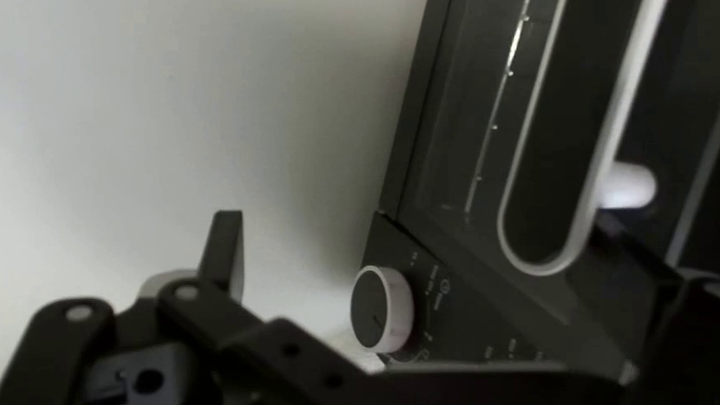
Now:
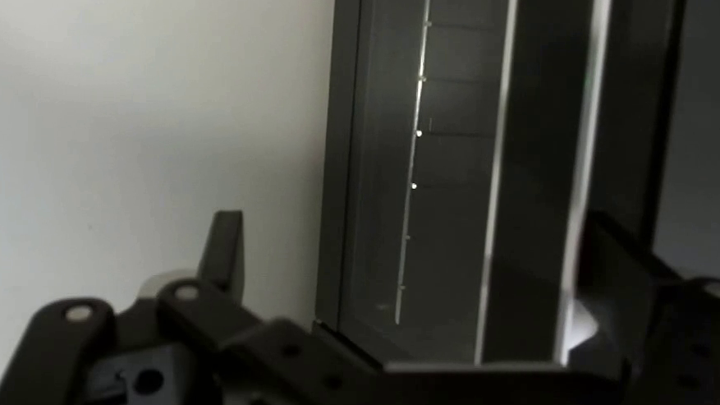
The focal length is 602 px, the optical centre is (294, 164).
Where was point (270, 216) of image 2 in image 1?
[347, 105]
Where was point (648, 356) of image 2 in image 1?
on the gripper
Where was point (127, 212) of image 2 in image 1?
[210, 72]
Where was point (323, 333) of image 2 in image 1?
[383, 222]
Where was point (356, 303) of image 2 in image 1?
[423, 199]
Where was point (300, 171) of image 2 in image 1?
[386, 64]
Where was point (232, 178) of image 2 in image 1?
[317, 58]
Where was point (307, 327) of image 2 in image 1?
[363, 224]
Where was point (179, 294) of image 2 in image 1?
on the gripper
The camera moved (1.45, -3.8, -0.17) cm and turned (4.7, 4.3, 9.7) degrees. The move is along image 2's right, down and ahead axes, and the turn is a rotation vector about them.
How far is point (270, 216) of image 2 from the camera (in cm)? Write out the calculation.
In image 1: (347, 105)
Lens distortion: small
With the camera's turn undone = (347, 105) rotated by (-4.7, -4.3, -9.7) degrees = (295, 150)
Parallax in y = 150 − 216 = -66 px
Pixels from centre = 150 − 164 = -14 px
Depth = (focal length × move down − pixels from centre × move ahead) / parallax = (602 × (-3.8) − (-14) × (-0.17)) / (-66) = (-2287.6 − 2.38) / (-66) = -2289.98 / (-66) = 34.7 cm
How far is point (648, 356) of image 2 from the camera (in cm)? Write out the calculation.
In image 1: it moves with the camera, so can't triangulate
Depth ≈ 9.0 cm
